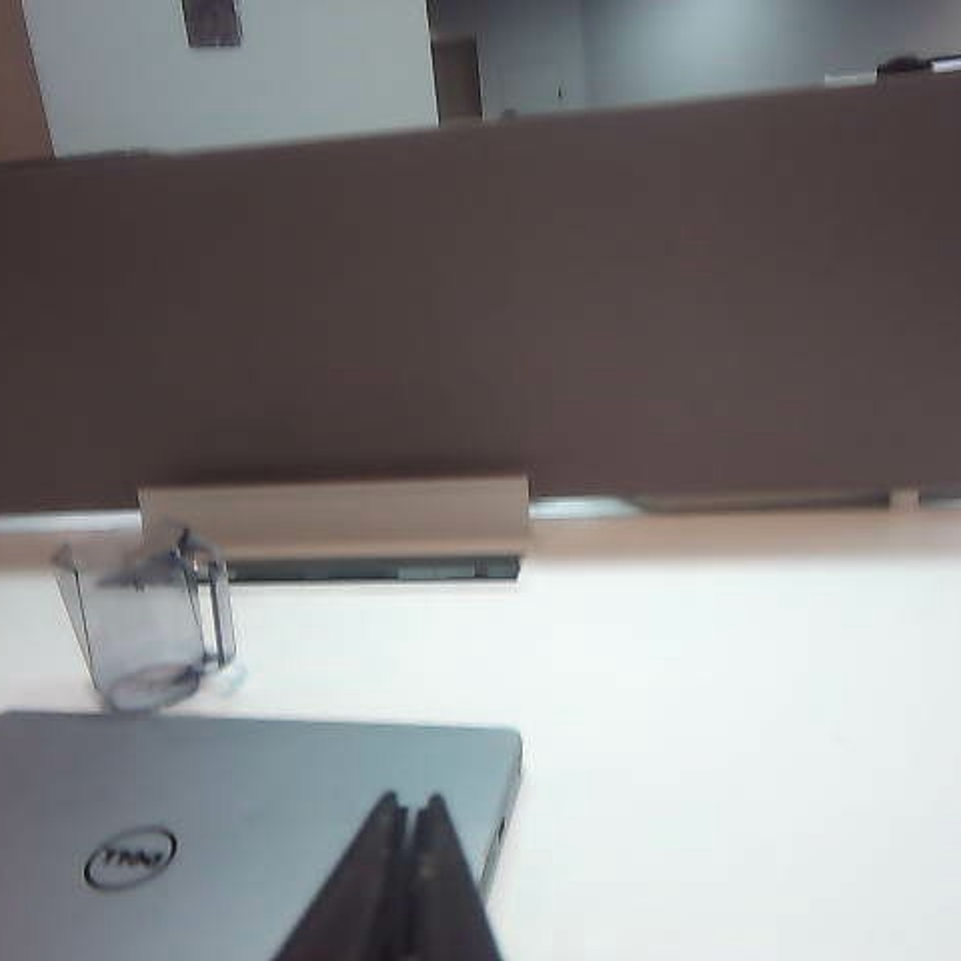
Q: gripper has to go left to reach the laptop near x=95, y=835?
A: Yep.
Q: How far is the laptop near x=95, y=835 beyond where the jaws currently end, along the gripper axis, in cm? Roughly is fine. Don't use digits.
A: Twenty-two centimetres.
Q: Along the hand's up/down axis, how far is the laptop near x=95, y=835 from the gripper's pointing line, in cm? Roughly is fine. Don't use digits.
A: Twenty-nine centimetres down.
